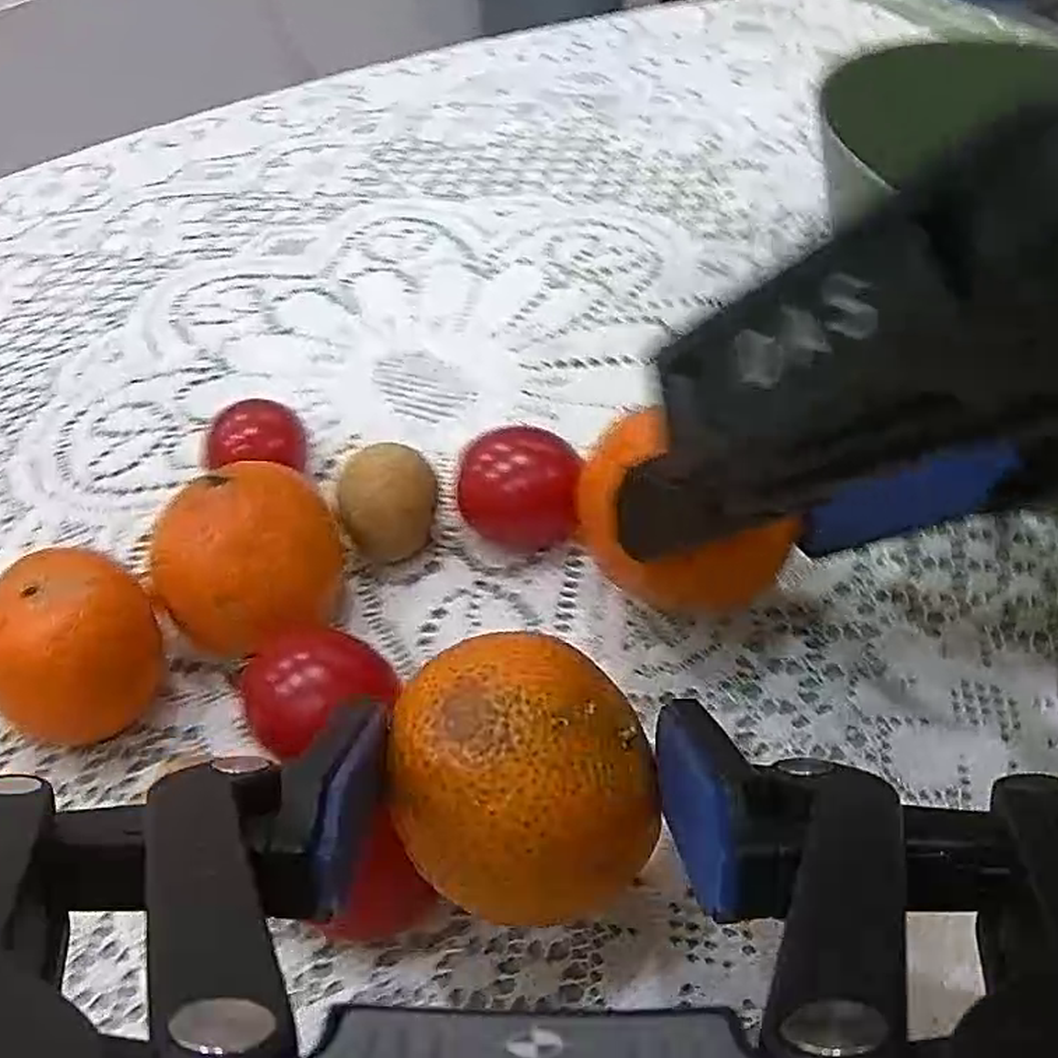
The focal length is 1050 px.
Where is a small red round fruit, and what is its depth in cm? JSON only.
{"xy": [523, 471], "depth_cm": 24.0}
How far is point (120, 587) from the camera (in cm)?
20.5
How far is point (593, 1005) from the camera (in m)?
0.164
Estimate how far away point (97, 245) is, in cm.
39.8
